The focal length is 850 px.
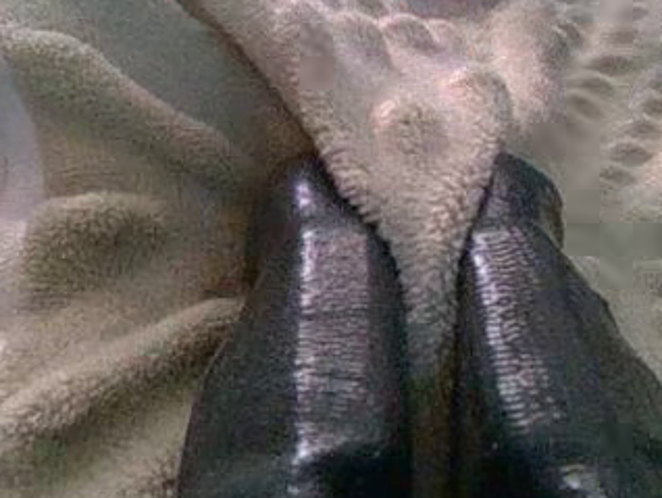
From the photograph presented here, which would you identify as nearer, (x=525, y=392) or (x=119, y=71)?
(x=525, y=392)

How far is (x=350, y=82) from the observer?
0.095 meters

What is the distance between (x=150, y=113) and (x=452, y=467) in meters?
0.054

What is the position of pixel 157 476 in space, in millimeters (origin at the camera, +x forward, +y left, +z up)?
(76, 15, -20)

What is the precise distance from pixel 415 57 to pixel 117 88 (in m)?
0.040

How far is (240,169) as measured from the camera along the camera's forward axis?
10.0cm

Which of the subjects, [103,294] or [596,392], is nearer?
[596,392]

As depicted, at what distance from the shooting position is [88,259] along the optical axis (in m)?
0.090

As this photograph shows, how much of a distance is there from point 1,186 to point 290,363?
50mm

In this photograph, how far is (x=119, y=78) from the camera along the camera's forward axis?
0.100 meters

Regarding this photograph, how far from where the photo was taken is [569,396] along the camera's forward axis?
0.062 m

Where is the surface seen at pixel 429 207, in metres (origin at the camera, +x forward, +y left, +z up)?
(0.080, -0.009, 0.004)

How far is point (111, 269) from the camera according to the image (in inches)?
3.60

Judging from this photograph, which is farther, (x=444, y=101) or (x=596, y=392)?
(x=444, y=101)

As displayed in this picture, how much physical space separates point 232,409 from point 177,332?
2.4 cm

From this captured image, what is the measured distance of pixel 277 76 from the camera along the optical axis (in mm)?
96

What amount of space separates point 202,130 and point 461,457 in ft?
0.170

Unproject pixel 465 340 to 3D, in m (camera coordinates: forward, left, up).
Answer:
(0.068, -0.011, -0.007)

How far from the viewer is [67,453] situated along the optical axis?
75mm

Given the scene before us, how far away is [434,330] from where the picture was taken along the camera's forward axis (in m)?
0.072
